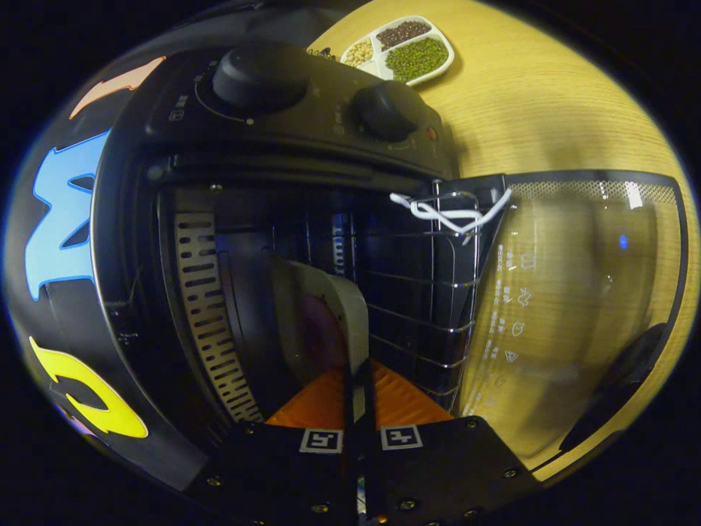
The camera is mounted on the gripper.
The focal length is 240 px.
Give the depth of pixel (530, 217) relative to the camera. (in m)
0.117
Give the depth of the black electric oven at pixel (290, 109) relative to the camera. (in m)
0.067
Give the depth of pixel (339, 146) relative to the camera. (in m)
0.082
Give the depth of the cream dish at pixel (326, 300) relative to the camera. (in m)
0.149
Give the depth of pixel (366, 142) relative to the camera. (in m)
0.089
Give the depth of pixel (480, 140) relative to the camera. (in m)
0.129
